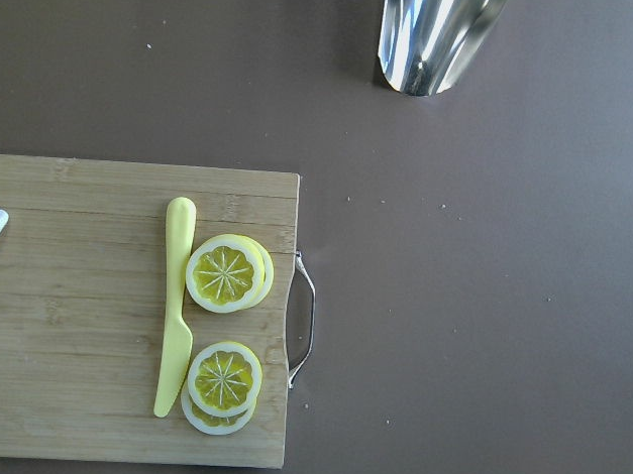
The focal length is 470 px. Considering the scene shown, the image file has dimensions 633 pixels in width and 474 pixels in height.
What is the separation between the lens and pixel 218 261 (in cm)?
36.0

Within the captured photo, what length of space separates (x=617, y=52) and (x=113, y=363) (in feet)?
1.623

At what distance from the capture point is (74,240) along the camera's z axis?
1.200 feet

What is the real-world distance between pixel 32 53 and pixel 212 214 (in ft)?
0.653

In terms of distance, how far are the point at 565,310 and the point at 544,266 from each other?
42 millimetres

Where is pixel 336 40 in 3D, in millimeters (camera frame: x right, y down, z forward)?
(17, -164, 390)

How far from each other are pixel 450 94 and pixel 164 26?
0.804ft

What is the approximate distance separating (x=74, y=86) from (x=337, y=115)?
0.713ft

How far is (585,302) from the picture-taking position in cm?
40.3

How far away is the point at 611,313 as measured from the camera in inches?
15.90

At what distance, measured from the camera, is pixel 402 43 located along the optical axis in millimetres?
371

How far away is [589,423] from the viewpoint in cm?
40.4

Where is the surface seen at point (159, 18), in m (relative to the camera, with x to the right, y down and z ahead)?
(-0.130, -0.180, 0.383)

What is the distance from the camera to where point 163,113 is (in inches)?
15.12

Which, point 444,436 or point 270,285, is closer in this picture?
point 270,285

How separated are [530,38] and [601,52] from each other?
0.209 ft

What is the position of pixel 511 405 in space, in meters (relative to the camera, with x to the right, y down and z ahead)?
(0.167, 0.145, 0.401)

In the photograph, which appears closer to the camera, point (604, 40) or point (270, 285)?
point (270, 285)

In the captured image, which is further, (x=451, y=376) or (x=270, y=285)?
(x=451, y=376)

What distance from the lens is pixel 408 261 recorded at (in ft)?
1.296

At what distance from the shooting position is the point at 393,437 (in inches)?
15.60
